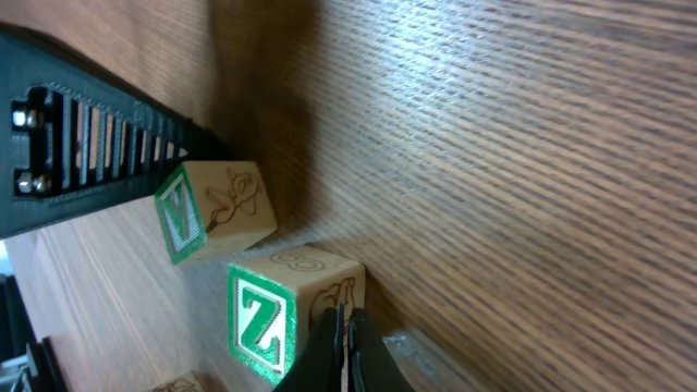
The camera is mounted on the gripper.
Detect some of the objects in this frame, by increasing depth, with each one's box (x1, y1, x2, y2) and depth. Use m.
wooden letter block: [228, 246, 365, 384], 0.094 m
clear plastic object: [383, 330, 493, 392], 0.100 m

